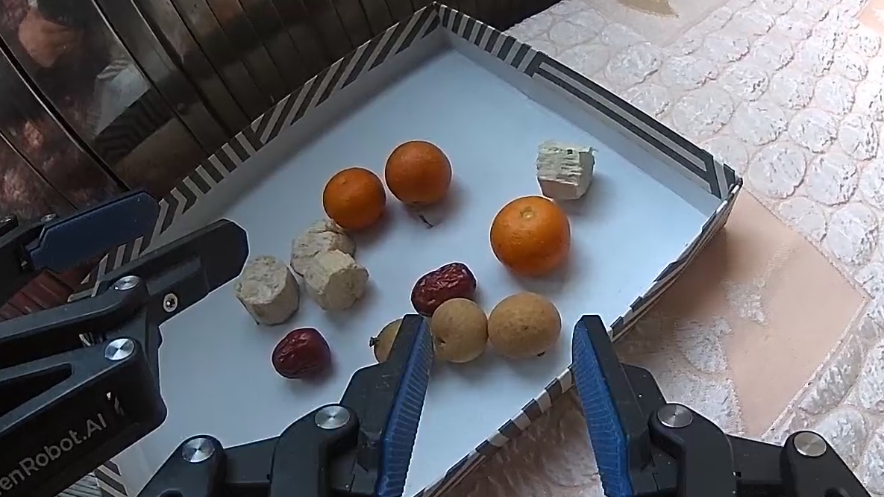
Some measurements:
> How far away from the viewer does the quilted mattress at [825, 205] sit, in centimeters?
19.7 centimeters
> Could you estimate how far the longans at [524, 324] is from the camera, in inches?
6.7 inches
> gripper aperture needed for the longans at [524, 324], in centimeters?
2.9 centimeters
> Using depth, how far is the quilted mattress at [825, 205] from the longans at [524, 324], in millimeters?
172 millimeters
